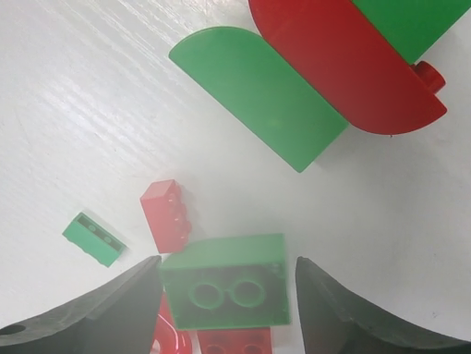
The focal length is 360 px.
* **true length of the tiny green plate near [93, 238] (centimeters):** 2.3
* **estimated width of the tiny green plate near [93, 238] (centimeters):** 1.2
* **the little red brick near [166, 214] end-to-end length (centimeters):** 2.8
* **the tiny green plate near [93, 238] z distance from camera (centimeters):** 15.0
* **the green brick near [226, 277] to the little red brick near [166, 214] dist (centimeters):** 3.1
